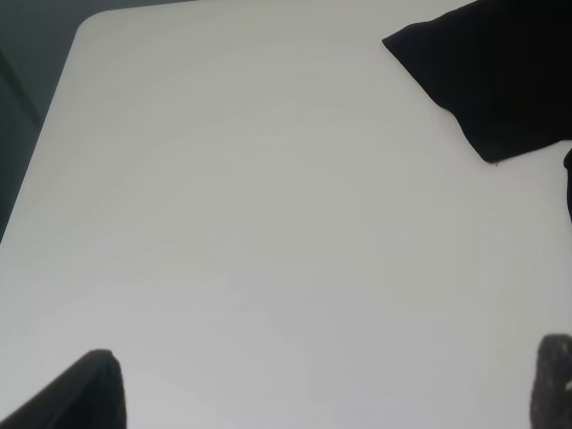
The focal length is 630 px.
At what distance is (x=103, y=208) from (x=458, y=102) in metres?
0.294

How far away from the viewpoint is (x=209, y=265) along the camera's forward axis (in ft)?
1.481

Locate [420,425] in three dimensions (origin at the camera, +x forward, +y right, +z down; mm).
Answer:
(368, 78, 122)

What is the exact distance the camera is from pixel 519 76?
513 mm

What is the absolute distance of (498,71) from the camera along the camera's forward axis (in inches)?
20.47

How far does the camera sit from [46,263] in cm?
46.8

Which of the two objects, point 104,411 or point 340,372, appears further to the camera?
point 340,372

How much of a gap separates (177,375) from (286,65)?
11.78 inches

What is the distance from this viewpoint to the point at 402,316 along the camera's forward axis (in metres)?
0.411

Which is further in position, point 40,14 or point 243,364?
point 40,14

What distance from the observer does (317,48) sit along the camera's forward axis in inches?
22.94

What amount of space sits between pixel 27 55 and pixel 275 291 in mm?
488

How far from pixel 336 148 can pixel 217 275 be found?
14.3 cm

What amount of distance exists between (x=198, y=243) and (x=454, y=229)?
185mm

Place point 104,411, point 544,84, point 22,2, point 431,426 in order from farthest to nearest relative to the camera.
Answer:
point 22,2 > point 544,84 > point 431,426 > point 104,411

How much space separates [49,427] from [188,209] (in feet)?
1.299

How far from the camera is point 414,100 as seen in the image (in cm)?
52.9

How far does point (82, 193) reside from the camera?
506 mm

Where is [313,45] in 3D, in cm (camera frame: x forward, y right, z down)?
(58.6, 2.6, -15.7)

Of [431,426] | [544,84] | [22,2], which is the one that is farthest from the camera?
[22,2]

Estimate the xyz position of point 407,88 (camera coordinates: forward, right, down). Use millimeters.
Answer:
(539, 104, -108)

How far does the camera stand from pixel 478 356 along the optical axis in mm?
389

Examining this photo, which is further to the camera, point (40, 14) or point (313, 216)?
point (40, 14)
